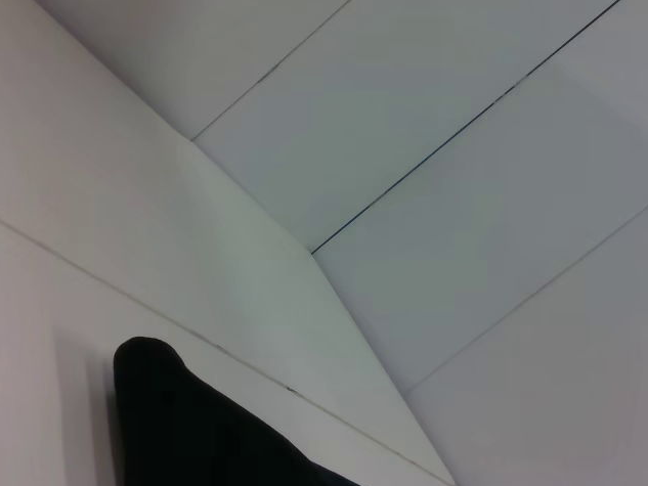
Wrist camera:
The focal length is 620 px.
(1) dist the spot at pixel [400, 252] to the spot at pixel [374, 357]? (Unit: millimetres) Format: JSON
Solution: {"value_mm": 216}
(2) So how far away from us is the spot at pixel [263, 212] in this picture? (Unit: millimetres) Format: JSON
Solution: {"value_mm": 1146}
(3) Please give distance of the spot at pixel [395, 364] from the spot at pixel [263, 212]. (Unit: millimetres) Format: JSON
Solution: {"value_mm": 362}
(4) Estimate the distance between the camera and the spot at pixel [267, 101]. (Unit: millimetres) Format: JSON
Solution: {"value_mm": 1029}
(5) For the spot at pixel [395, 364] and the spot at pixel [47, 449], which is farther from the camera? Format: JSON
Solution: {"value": "spot at pixel [395, 364]"}
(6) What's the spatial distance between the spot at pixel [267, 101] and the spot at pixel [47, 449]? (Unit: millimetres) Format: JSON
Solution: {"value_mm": 831}
